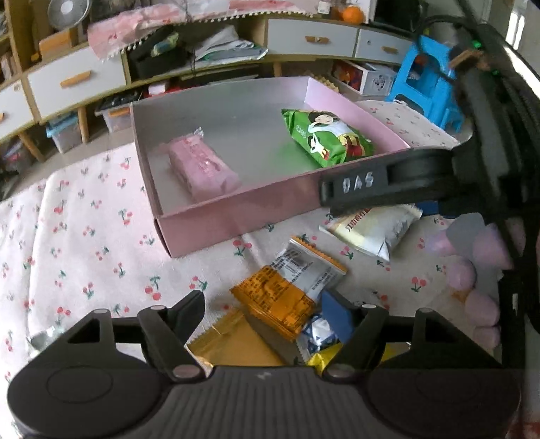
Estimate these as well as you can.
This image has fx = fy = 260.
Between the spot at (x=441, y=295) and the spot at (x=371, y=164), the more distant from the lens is the spot at (x=441, y=295).
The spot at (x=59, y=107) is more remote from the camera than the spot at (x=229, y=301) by 19.4 inches.
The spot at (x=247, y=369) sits 2.3 inches from the camera.
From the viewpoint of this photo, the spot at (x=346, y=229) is 8.1 inches away.
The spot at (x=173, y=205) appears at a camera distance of 8.4 inches.
